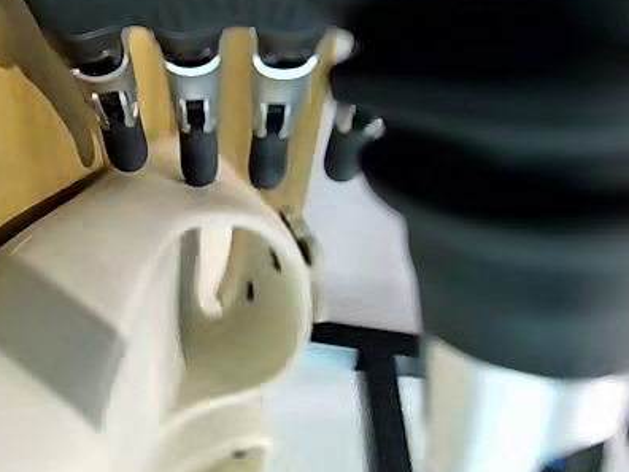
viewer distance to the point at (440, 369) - 72 millimetres
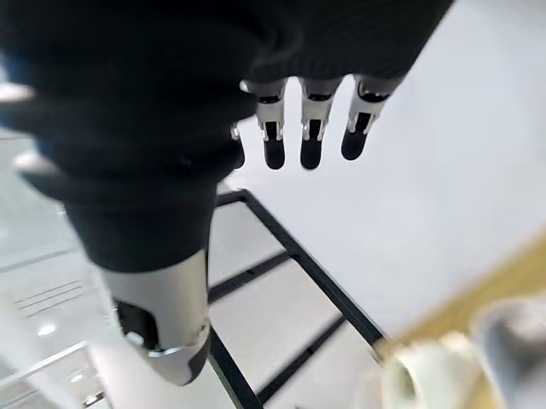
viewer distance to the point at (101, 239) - 60 millimetres
